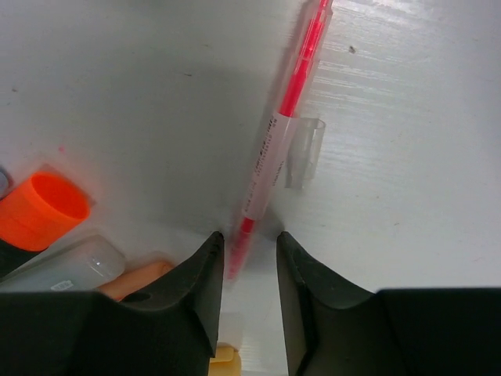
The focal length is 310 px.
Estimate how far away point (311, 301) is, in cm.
6.8
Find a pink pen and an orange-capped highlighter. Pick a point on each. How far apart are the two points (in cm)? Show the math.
Pink pen: pixel (274, 149), depth ≈ 12.1 cm
Orange-capped highlighter: pixel (43, 207), depth ≈ 11.7 cm
Gap in the image plane ≈ 9.2 cm
Depth gap = 12.1 − 11.7 = 0.4 cm
Straight-line distance = √(gap in the image plane² + depth gap²) = √(9.2² + 0.4²) = 9.2 cm
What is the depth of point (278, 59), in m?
0.102
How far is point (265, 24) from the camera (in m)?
0.096
